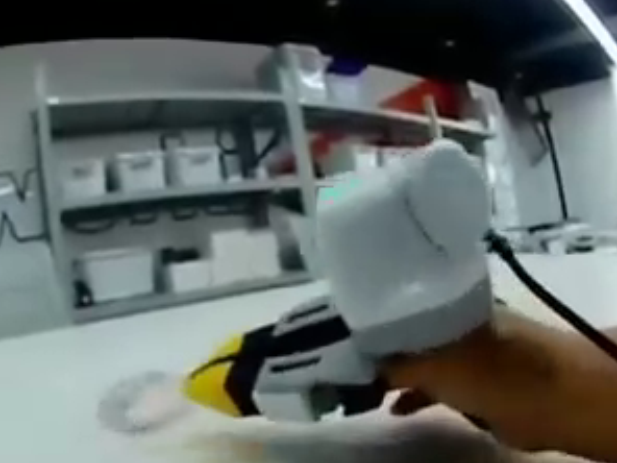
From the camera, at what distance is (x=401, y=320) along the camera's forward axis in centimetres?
16.7

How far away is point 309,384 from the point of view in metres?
0.192

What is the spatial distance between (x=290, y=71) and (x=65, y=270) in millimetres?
1995

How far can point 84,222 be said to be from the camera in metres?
2.473

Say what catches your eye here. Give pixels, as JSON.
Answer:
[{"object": "small clear resealable bag", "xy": [136, 403]}]

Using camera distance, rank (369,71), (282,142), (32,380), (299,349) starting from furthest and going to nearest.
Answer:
1. (369,71)
2. (282,142)
3. (32,380)
4. (299,349)

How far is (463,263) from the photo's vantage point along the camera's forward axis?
161mm

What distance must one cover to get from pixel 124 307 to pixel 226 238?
0.720m

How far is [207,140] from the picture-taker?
315.3cm

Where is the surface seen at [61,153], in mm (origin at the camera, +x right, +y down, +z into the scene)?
(-1478, -543, 2435)

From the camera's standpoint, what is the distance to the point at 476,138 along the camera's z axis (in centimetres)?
422.6

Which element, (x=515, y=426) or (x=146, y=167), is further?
(x=146, y=167)

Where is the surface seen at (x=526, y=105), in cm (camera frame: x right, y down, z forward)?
(258.6, -151.8, 456.4)

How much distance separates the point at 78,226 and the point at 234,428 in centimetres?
257.2

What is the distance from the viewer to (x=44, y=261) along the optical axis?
230.7 cm

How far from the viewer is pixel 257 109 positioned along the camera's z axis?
9.536 ft

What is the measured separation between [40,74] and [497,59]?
4.646 m
